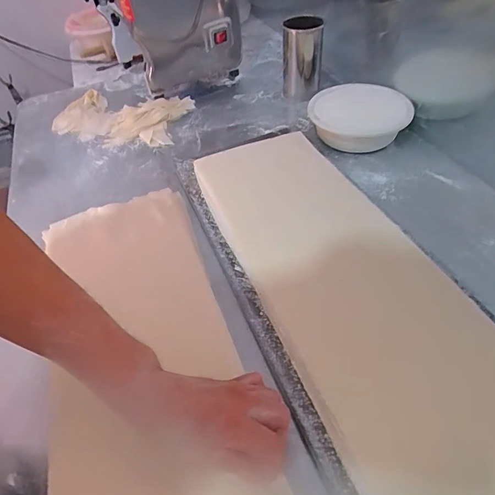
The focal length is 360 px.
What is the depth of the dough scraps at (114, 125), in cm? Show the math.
Edge pixels: (52, 129), (194, 102)
True size ≈ 34.5 cm
Size in the image = √((194 − 52)² + (129 − 102)²) = 145 px
Depth = focal length × true size / size in the image = 360 × 34.5 / 145 = 85.7 cm
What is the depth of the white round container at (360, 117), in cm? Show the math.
Edge pixels: (307, 115), (414, 115)
True size ≈ 21.7 cm
Size in the image = 414 − 307 = 107 px
Depth = focal length × true size / size in the image = 360 × 21.7 / 107 = 73.0 cm
